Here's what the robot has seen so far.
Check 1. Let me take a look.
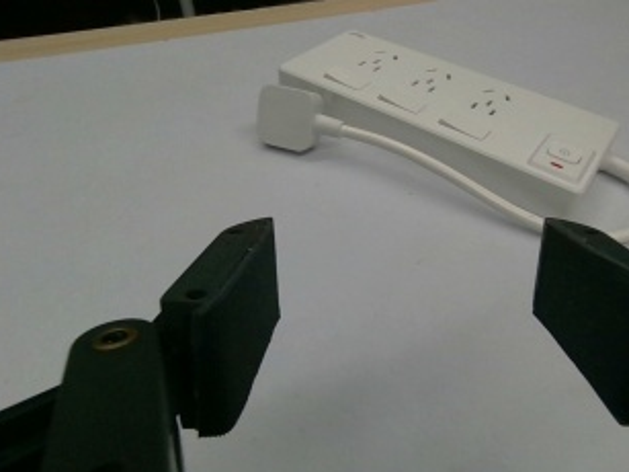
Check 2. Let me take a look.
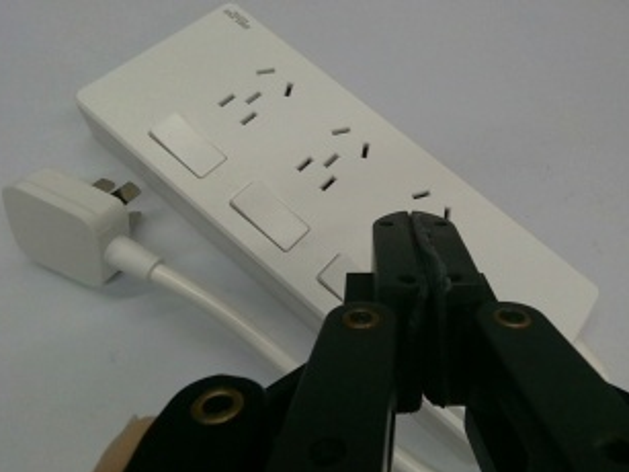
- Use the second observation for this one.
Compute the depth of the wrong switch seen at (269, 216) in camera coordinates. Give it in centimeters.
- Roughly 16.8 centimetres.
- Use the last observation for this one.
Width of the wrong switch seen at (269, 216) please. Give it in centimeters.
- My estimate is 1.3 centimetres.
